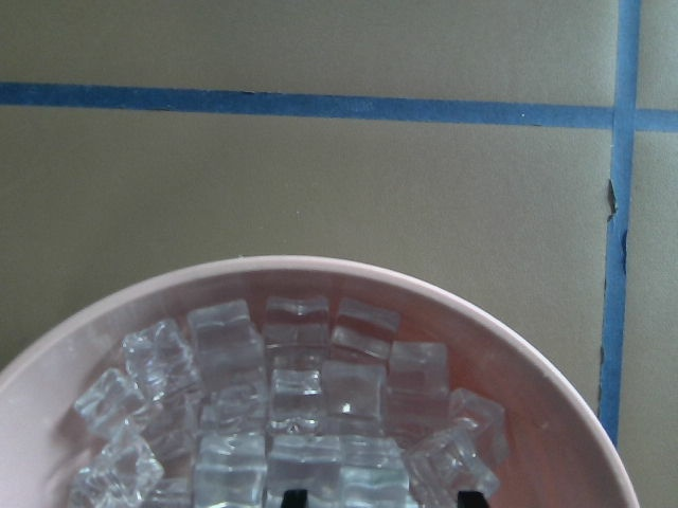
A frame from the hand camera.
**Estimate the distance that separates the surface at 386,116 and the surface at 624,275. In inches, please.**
The real-world distance between the surface at 386,116 and the surface at 624,275 is approximately 5.3 inches.

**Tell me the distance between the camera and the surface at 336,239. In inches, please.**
In this image, the depth of the surface at 336,239 is roughly 8.8 inches.

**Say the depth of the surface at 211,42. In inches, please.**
By my estimate, the surface at 211,42 is 8.6 inches from the camera.

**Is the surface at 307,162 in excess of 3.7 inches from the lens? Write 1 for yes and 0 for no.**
1

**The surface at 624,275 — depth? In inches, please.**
Measured from the camera, the surface at 624,275 is 9.0 inches away.

